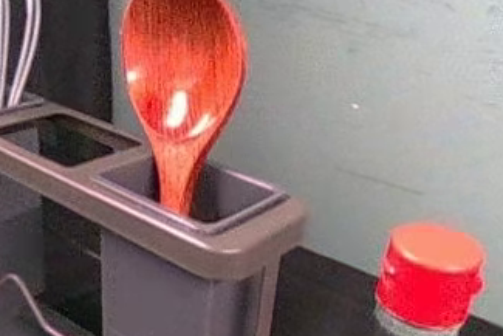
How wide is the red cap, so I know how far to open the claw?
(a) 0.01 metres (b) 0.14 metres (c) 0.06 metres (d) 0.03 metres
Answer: d
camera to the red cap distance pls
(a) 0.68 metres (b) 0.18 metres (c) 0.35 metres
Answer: b
